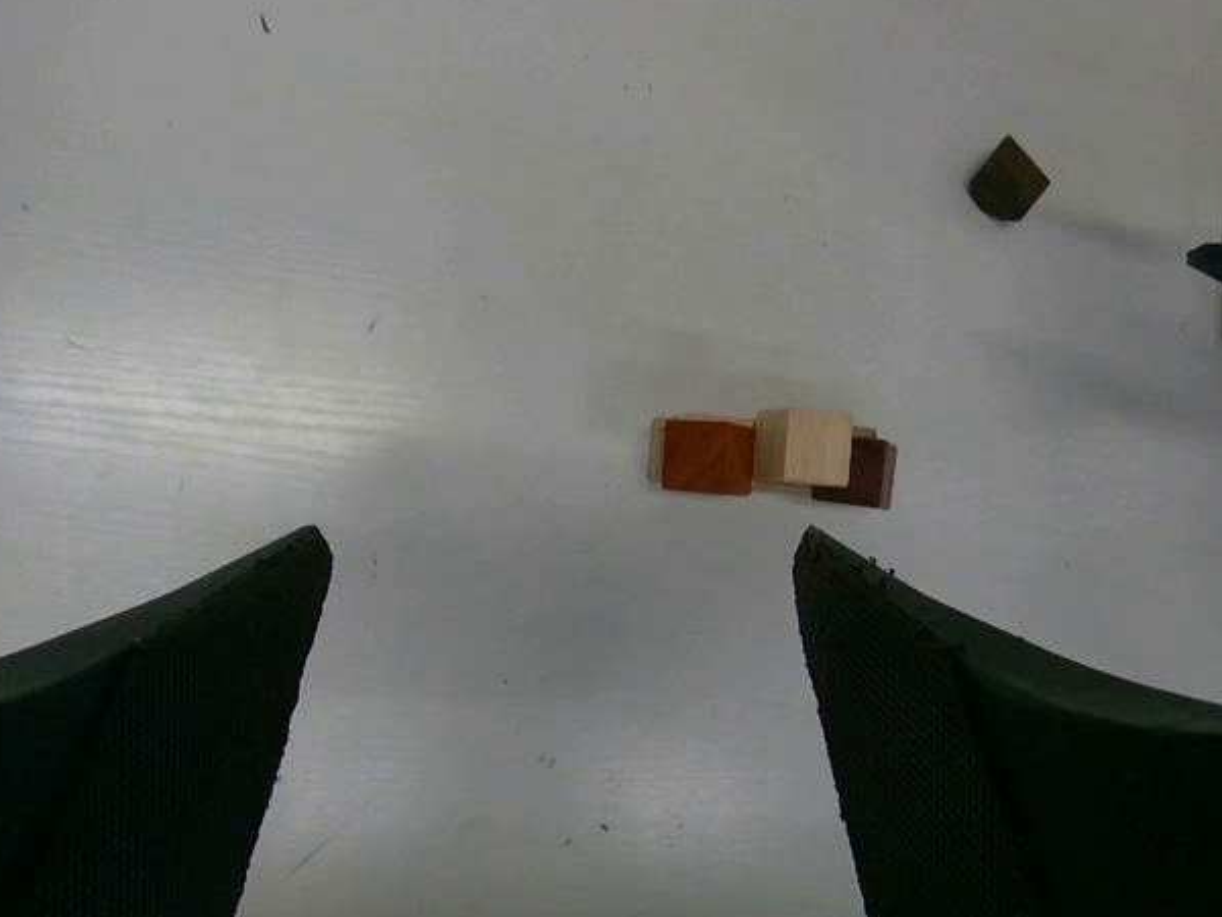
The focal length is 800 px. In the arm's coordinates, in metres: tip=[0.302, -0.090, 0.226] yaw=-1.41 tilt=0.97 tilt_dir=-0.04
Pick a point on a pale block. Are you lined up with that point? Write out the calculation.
Pale block: pixel (803, 447)
Going straight down, the gripper lands at: (443, 511)
Offset right in the image ~ 0.134 m
Offset up in the image ~ 0.028 m
Image right, in the arm's axes = (cos(yaw), sin(yaw)) = (cos(-1.41), sin(-1.41)) = (0.160, -0.987)
Image up, in the arm's axes = (-sin(yaw), cos(yaw)) = (0.987, 0.160)
Move = offset right * image right + offset up * image up = 0.134 * (0.160, -0.987) + 0.028 * (0.987, 0.160) = (0.049, -0.128) m
Goal = tip + move = (0.302, -0.090) + (0.049, -0.128) = (0.351, -0.218) m
Distance to move = sqrt(0.049**2 + (-0.128)**2) = 0.137 m
Lined up (within 0.02 m)? 0.137 >= 0.02, so no
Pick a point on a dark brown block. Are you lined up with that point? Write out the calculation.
Dark brown block: pixel (1007, 186)
Going straight down, the gripper lands at: (443, 511)
Offset right in the image ~ 0.286 m
Offset up in the image ~ 0.171 m
Image right, in the arm's axes = (cos(yaw), sin(yaw)) = (cos(-1.41), sin(-1.41)) = (0.160, -0.987)
Image up, in the arm's axes = (-sin(yaw), cos(yaw)) = (0.987, 0.160)
Move = offset right * image right + offset up * image up = 0.286 * (0.160, -0.987) + 0.171 * (0.987, 0.160) = (0.215, -0.255) m
Goal = tip + move = (0.302, -0.090) + (0.215, -0.255) = (0.517, -0.345) m
Distance to move = sqrt(0.215**2 + (-0.255)**2) = 0.334 m
Lined up (within 0.02 m)? 0.334 >= 0.02, so no
